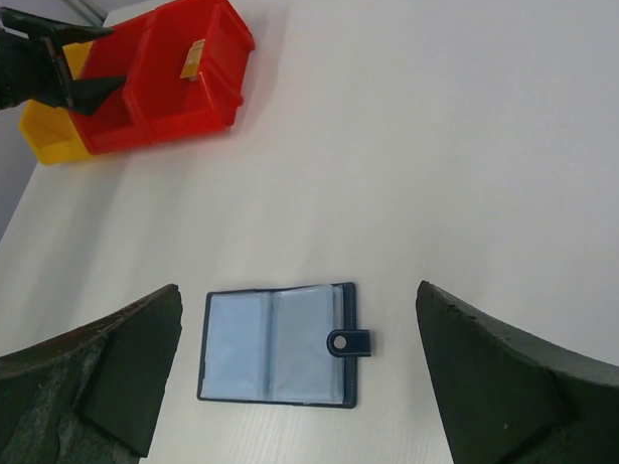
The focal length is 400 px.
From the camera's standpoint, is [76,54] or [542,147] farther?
[76,54]

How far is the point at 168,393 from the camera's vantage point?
393mm

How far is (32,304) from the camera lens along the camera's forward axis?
54.8 centimetres

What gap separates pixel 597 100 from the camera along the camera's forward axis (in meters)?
0.316

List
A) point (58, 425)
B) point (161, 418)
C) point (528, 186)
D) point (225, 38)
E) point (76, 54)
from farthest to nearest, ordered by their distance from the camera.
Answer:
point (76, 54), point (225, 38), point (161, 418), point (528, 186), point (58, 425)

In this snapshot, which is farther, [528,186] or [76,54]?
[76,54]

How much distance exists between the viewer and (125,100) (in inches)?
19.09

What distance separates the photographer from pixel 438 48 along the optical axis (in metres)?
0.403

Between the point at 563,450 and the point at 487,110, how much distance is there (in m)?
0.343

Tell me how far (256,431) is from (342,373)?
0.315 ft

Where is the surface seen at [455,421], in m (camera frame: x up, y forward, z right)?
(-0.054, 0.111, 0.042)

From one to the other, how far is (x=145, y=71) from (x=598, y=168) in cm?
50.1

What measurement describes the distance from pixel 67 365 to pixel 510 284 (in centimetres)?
29.5

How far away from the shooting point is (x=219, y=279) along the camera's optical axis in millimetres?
417

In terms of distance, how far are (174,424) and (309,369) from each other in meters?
0.156

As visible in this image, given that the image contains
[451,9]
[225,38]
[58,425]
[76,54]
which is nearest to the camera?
[58,425]

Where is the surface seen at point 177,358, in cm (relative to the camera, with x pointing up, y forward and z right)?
(-13.1, 40.3, -13.6)

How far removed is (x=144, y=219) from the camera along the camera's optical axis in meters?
0.505

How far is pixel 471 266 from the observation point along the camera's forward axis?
1.018 ft

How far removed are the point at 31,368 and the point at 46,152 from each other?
671 mm

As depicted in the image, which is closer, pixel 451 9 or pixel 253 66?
pixel 451 9

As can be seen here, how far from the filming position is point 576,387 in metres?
0.063

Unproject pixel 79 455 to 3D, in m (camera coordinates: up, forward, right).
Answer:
(-0.046, 0.079, -0.047)
